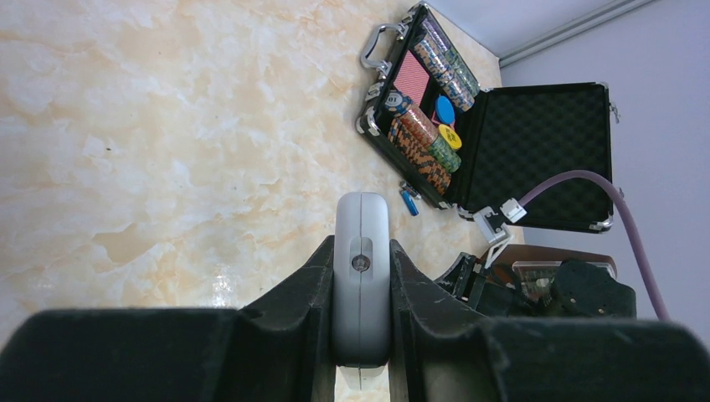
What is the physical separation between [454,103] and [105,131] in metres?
0.53

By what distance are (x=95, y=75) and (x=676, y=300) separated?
3.089ft

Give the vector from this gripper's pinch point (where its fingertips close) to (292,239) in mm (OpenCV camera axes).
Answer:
(-74, 23, 245)

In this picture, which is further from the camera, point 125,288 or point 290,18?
point 290,18

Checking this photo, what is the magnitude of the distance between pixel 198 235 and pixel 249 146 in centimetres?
10.6

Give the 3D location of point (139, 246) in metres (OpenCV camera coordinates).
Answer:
(-0.180, 0.037, 0.292)

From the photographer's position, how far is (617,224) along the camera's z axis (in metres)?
0.75

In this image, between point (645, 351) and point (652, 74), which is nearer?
point (645, 351)

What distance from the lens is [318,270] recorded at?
0.360 ft

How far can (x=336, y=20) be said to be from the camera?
19.92 inches

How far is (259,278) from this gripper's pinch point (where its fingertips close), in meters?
0.24

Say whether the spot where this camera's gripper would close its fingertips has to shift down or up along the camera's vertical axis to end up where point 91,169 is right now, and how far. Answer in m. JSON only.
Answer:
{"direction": "up", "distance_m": 0.044}

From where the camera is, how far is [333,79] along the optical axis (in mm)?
482

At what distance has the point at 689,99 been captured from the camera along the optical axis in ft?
2.25

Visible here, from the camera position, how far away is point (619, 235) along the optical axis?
0.75 metres

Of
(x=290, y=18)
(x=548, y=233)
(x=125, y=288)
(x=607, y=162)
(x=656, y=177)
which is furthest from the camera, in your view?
(x=548, y=233)

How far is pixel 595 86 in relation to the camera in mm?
621

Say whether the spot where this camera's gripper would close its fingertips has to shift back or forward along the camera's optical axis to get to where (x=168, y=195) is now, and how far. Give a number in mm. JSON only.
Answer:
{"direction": "forward", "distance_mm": 165}

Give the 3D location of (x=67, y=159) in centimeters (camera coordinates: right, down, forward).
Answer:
(-22.1, -3.1, 26.9)

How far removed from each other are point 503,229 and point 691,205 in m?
0.54

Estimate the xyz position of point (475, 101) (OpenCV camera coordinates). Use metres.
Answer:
(0.217, -0.187, 0.679)

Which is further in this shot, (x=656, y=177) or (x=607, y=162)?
(x=656, y=177)

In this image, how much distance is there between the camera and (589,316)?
0.977ft

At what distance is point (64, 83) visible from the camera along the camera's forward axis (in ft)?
0.90

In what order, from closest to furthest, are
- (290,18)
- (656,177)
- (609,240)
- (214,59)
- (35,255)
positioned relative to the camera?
(35,255), (214,59), (290,18), (656,177), (609,240)

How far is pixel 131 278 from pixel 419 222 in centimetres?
38.6

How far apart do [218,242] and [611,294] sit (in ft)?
1.16
